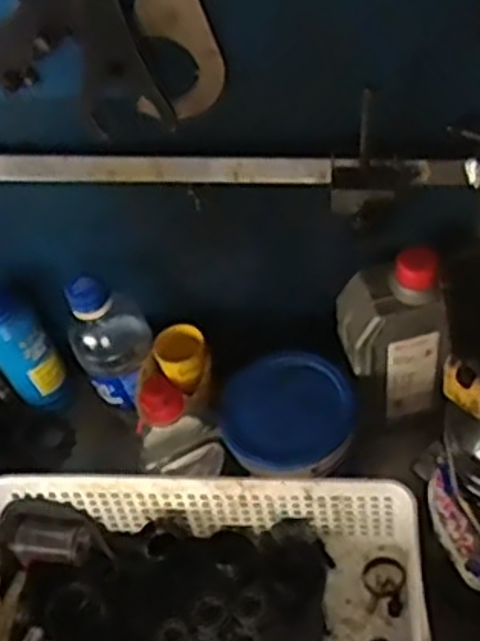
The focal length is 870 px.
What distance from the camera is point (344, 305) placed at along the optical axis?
2.182 ft

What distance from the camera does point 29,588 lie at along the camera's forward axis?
658mm

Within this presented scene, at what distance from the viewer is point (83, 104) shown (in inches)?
22.00

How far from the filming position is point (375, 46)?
1.910ft

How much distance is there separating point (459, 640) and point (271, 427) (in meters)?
0.203

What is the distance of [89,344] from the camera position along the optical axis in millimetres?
691

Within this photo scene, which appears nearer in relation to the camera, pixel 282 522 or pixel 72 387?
pixel 282 522

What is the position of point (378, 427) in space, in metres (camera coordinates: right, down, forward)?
(0.119, 0.092, 0.734)

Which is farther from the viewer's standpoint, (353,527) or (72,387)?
(72,387)

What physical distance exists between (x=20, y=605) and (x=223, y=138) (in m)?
0.381

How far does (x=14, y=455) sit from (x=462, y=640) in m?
0.395

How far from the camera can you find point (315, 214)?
67.2 centimetres

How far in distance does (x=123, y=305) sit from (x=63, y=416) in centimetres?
14.1

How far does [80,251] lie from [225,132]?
148 mm

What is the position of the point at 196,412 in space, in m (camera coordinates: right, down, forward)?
(-0.033, 0.072, 0.684)

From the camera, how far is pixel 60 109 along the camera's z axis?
56.7 centimetres

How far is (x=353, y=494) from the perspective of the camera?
0.632m

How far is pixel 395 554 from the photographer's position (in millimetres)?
659

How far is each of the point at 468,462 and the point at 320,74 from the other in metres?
0.299

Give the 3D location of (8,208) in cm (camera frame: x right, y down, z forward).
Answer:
(-17.1, -8.3, 66.0)
